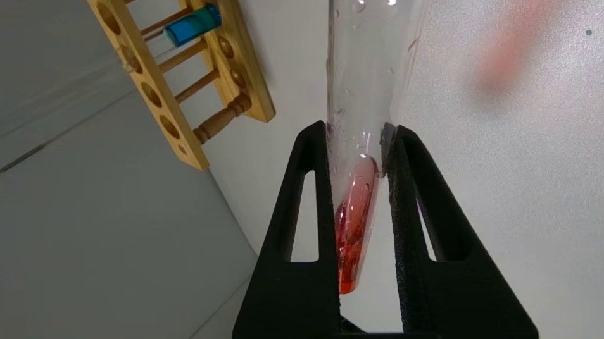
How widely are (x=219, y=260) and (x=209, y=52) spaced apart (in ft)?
1.457

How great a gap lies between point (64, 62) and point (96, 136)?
0.093m

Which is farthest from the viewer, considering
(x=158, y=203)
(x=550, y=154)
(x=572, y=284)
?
(x=158, y=203)

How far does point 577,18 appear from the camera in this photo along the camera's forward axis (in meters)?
0.156

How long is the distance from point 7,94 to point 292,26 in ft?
1.081

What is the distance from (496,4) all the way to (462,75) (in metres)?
0.044

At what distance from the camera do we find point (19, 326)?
1.676 ft

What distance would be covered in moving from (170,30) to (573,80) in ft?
0.836

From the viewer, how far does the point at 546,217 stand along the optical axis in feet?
0.769

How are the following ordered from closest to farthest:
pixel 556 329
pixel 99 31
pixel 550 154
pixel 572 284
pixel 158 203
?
pixel 550 154 < pixel 572 284 < pixel 556 329 < pixel 99 31 < pixel 158 203

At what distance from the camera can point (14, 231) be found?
0.476 m

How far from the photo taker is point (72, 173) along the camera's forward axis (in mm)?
501

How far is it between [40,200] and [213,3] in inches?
13.12

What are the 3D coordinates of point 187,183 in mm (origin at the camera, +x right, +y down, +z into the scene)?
(-170, 19, 621)

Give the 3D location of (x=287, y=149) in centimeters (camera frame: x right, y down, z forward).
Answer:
(-1.3, -2.0, 40.8)

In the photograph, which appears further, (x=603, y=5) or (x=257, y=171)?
(x=257, y=171)

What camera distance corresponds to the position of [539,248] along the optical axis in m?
0.254

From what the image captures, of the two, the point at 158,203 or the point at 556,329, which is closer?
the point at 556,329

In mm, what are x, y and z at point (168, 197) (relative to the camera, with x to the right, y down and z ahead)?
(-192, 40, 606)

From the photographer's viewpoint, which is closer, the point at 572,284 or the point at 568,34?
the point at 568,34

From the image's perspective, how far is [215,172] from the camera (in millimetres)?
623

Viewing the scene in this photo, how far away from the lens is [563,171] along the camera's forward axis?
0.206 meters

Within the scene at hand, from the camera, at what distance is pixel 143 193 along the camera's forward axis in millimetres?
576
